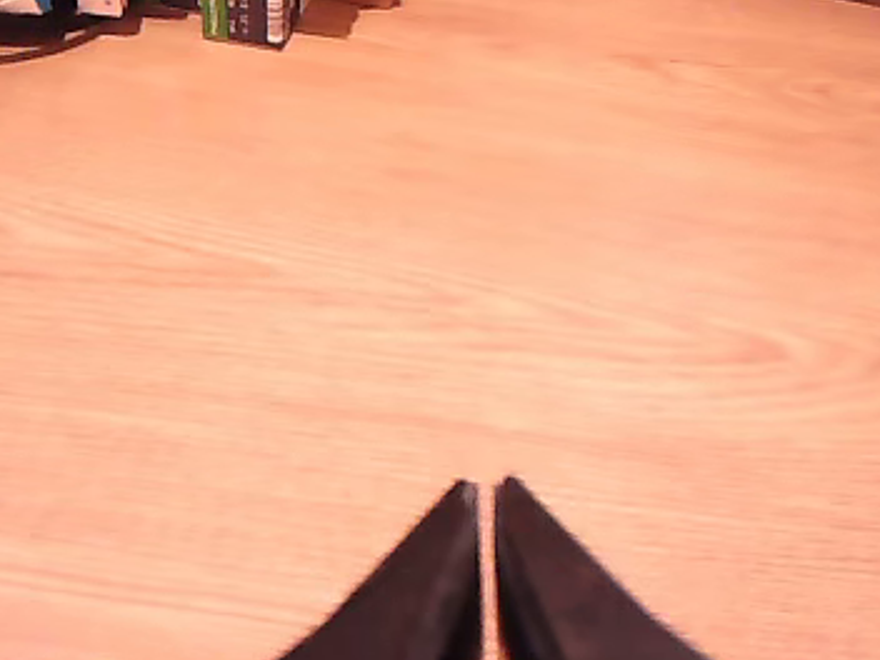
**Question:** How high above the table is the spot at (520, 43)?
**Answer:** about 0.000 meters

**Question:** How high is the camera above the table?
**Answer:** about 0.209 meters

